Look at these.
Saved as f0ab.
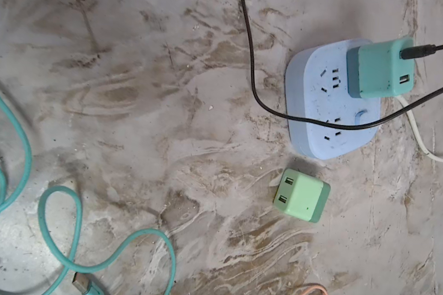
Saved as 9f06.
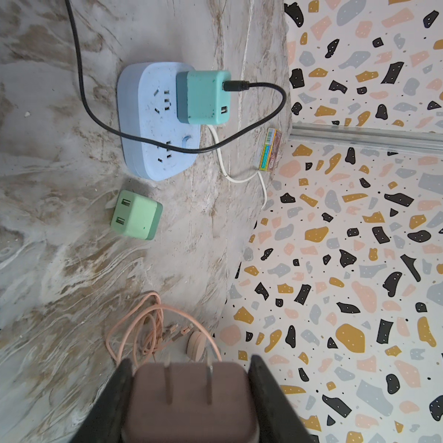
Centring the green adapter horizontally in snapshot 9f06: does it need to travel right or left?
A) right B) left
A
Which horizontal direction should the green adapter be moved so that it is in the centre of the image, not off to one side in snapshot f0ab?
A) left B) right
A
